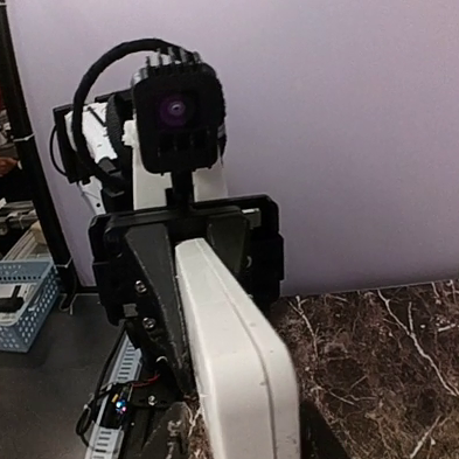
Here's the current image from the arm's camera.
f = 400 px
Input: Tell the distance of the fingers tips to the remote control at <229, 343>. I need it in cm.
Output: roughly 3.0 cm
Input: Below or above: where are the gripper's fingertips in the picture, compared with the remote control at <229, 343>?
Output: below
